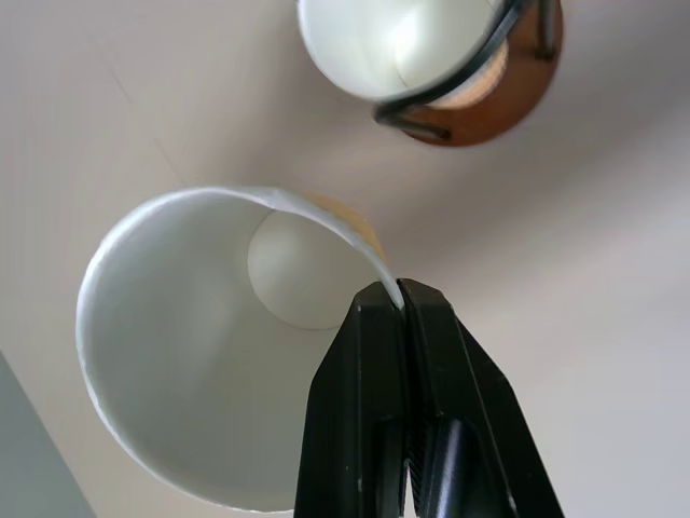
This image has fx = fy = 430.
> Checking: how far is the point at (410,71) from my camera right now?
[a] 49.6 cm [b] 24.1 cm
b
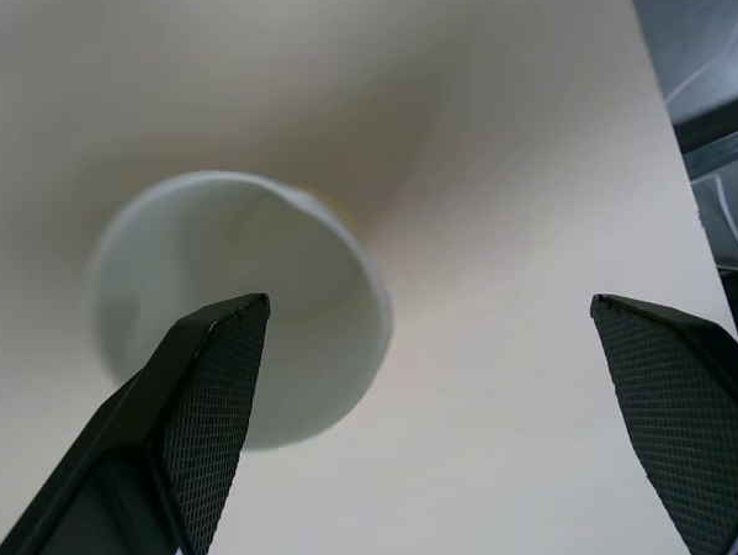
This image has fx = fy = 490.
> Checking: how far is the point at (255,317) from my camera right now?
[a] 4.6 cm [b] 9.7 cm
b
